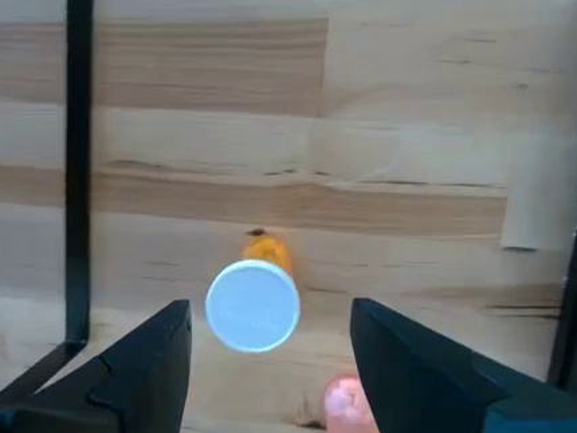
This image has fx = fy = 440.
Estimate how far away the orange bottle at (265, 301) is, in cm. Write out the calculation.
Actual span: about 2.6 cm
Opposite edges: (223, 270), (297, 325)
Span in the image = sqrt((297 - 223)^2 + (325 - 270)^2) = 92 px
Depth = focal length * actual span / span in the image = 440 * 2.6 / 92 = 12.4 cm
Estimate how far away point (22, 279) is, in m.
0.200
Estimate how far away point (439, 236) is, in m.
0.173
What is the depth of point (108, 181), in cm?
18.7
